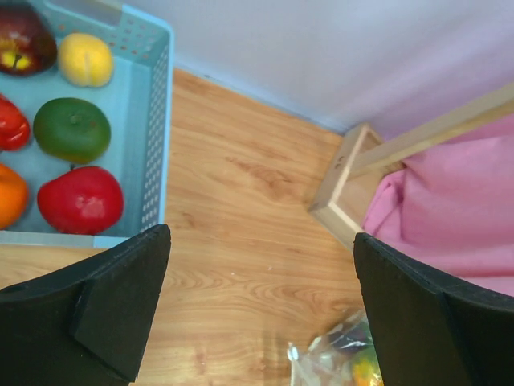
> How far is it, along the gripper's heading, from the fingertips to the blue basket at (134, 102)?
297 mm
> left/right distance from the fingertips to the blue basket
186 mm to the left
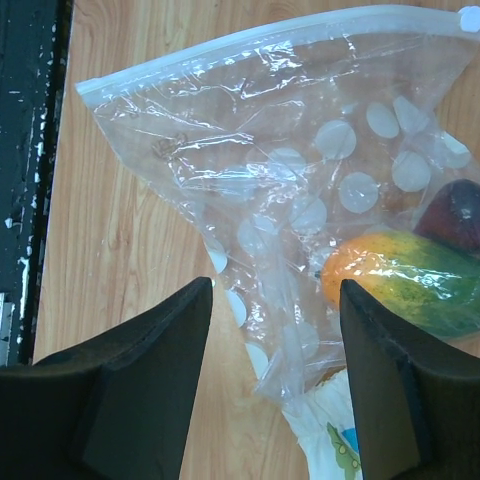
> How far is it, along the gripper's heading, from the fingertips to the dark purple fruit?
85 mm
> left/right distance from the fingertips to the dark purple fruit
114 mm to the right
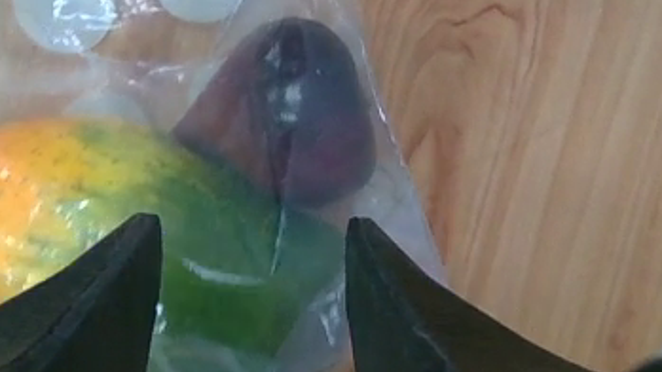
> How far is it, along the gripper's heading, from the fingertips to the dark purple fruit?
44 mm
> left/right distance from the fingertips to the dark purple fruit
6 mm to the right
